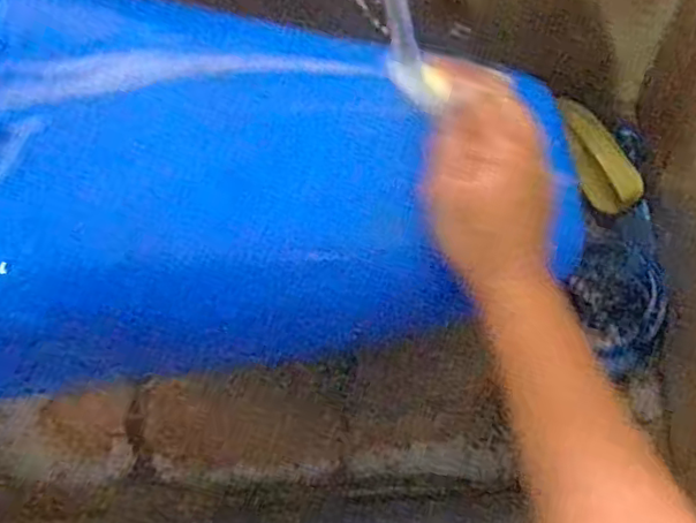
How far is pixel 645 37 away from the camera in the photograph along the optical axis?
1.966ft

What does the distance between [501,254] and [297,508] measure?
1.424 feet

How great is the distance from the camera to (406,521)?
67.7cm

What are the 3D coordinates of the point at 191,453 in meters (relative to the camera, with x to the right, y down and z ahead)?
(-0.144, 0.187, 0.725)

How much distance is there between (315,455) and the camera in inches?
27.88

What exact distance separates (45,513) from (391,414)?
331 millimetres

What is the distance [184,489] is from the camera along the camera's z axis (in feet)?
2.36

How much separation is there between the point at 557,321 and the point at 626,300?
0.34m

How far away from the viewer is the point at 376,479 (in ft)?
2.26

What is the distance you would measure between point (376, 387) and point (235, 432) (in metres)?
0.14

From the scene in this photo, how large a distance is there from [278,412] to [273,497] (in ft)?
0.26

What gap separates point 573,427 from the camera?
0.32m

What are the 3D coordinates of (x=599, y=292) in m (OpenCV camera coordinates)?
(0.256, 0.032, 0.657)

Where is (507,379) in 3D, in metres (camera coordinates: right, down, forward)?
(0.084, 0.061, 0.348)

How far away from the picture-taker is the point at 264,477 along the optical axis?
2.337 ft

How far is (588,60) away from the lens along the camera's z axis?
25.54 inches

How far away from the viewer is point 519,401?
339 mm
